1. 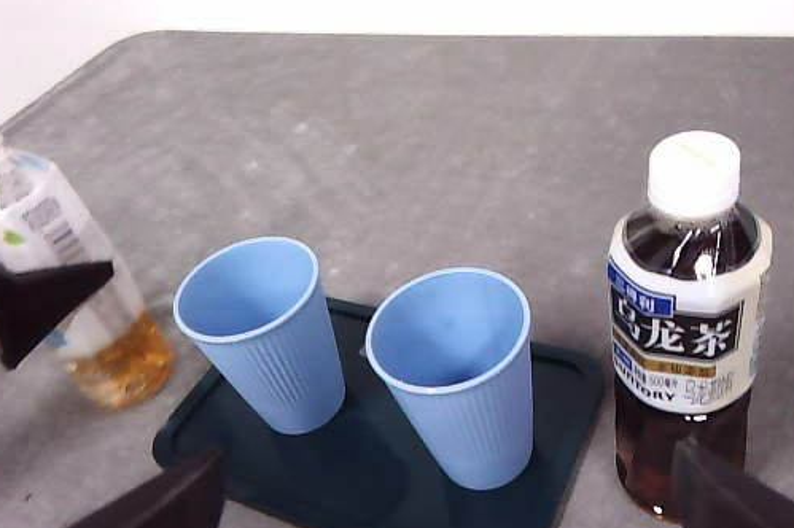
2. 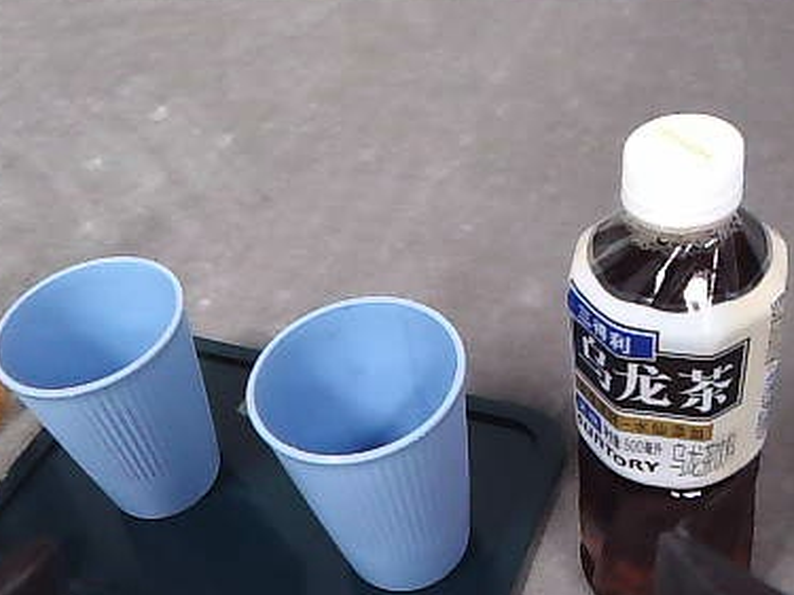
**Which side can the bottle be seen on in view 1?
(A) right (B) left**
A

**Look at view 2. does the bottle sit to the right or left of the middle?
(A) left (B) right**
B

